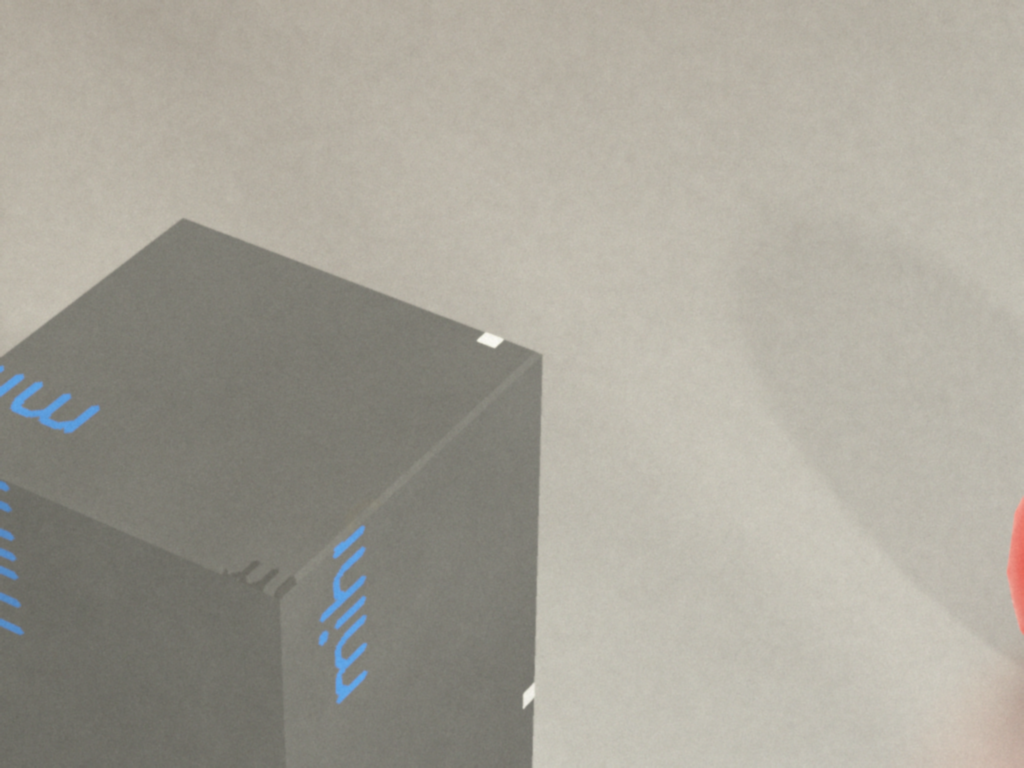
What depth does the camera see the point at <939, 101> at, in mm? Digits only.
936
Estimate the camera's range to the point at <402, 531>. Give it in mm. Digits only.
477
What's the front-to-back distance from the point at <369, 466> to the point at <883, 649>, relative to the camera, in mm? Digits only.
268
